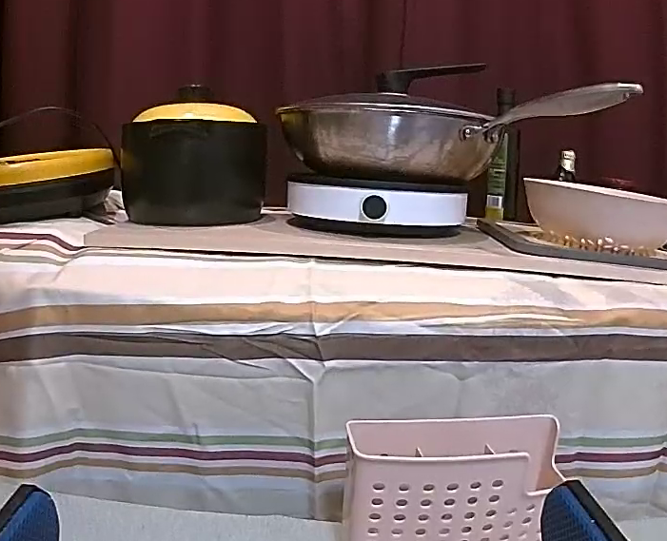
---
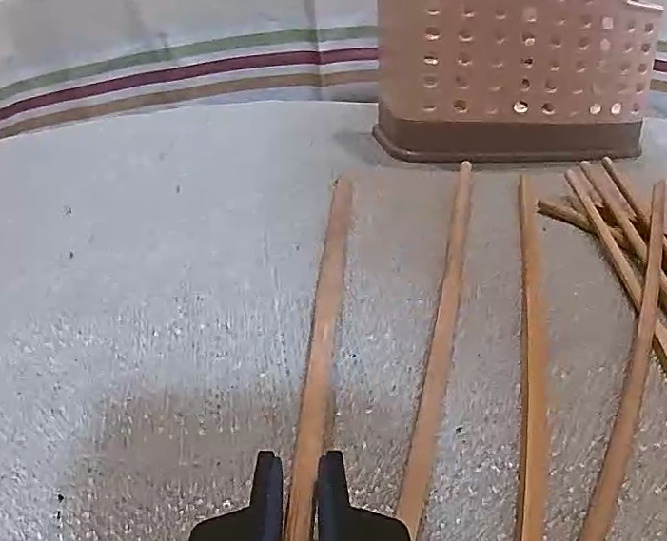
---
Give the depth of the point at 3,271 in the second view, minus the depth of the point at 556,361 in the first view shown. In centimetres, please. -37.2 cm
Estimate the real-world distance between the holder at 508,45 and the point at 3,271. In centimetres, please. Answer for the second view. 28.9 cm
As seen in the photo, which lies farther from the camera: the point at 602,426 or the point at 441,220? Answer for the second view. The point at 441,220
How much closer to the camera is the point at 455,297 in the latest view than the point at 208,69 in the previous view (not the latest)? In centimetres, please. 89.7 cm
